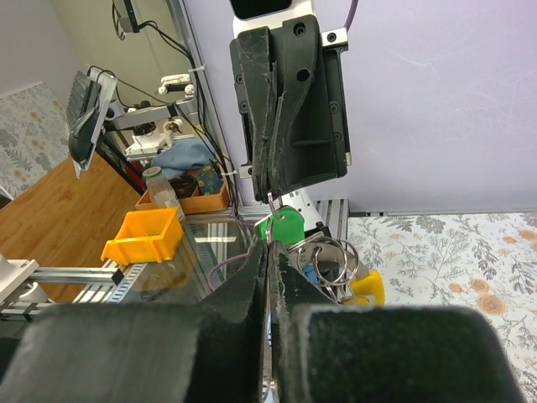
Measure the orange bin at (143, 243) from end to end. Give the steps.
Actual size ≈ 16.7 cm
Opposite edges: (110, 240), (182, 233)
Size in pixels = √((182 - 110)² + (240 - 233)²) = 72 px
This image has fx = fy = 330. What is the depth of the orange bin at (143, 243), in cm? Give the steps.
Depth = focal length · actual size / size in pixels = 330 · 16.7 / 72 = 76.5 cm
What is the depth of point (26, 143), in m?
1.953
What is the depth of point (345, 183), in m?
0.821
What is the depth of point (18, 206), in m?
1.763
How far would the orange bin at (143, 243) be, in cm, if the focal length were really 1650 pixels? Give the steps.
Depth = focal length · actual size / size in pixels = 1650 · 16.7 / 72 = 382.7 cm
